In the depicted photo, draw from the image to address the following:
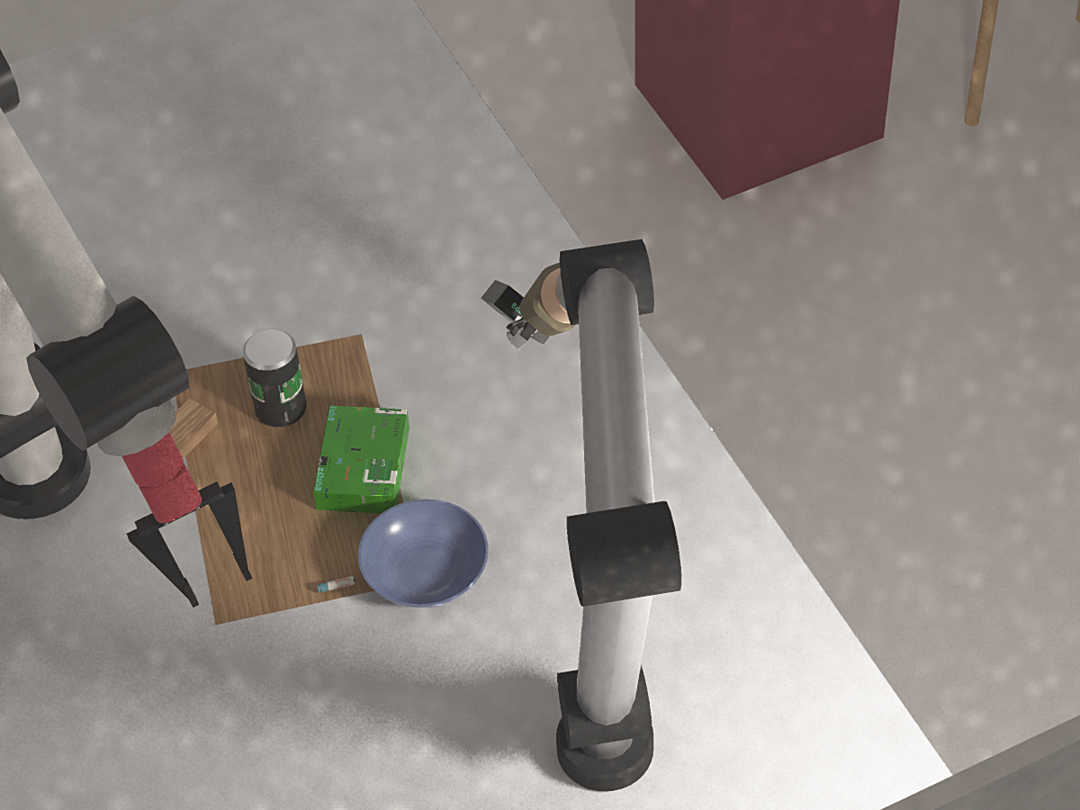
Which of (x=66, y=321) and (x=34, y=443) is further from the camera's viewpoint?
(x=34, y=443)

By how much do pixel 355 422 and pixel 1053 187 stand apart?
1.91 metres

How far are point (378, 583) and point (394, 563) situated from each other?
1.72 inches

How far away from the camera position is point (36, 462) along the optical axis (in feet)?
9.06

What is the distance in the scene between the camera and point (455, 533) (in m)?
2.75

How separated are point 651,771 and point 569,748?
0.10 m

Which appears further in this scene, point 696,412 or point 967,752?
point 967,752

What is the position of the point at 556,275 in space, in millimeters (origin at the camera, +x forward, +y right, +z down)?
(2570, 19, -146)

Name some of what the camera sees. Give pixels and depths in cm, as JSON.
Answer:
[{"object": "battery", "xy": [336, 584], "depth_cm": 270.9}, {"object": "bowl", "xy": [423, 553], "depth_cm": 274.1}]

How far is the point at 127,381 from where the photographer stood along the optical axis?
213.5 cm

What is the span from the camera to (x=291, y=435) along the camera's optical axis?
2866 mm

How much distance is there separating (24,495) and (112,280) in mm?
388

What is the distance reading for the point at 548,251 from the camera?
304.8cm

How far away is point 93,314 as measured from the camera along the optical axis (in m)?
2.15

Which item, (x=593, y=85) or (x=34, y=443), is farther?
(x=593, y=85)

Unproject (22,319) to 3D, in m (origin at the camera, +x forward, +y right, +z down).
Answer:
(2.538, -0.578, -0.095)

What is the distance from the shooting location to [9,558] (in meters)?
2.76

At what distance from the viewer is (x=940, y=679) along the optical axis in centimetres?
359.2
